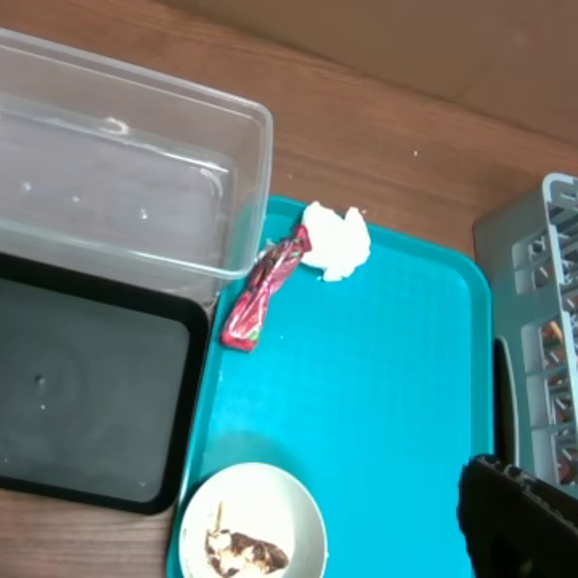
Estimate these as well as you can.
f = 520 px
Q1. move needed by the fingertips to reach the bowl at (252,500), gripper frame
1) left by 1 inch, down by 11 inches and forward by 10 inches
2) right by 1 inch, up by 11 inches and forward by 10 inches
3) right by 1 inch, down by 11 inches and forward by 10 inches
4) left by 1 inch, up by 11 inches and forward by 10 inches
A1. 3

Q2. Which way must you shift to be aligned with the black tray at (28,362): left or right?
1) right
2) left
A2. 2

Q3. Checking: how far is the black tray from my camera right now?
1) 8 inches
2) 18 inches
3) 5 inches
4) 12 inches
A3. 2

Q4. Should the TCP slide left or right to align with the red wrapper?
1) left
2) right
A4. 2

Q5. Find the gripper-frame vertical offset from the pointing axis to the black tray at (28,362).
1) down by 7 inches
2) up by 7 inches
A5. 1

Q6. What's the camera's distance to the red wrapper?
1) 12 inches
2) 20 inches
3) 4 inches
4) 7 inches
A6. 2

